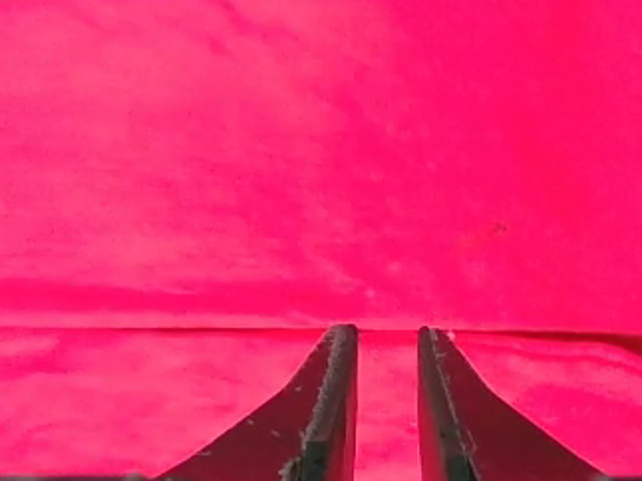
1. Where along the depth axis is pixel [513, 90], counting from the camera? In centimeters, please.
Approx. 22.6cm
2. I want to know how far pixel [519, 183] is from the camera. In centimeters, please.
Approx. 22.9cm
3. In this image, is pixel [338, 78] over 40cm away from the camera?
No
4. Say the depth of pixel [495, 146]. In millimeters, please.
Approx. 229mm
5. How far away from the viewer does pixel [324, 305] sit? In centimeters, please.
Approx. 25.1cm
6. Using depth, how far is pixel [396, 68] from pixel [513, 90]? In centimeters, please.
Approx. 3.6cm
